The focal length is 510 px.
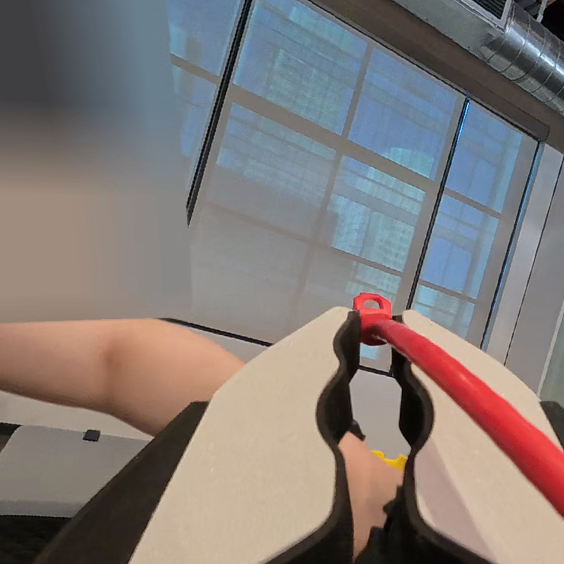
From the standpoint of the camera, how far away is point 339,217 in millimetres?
3365

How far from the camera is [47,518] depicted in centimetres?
48.9

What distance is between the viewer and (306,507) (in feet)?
0.235

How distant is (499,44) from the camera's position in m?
2.753

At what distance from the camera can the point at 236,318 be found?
3185mm
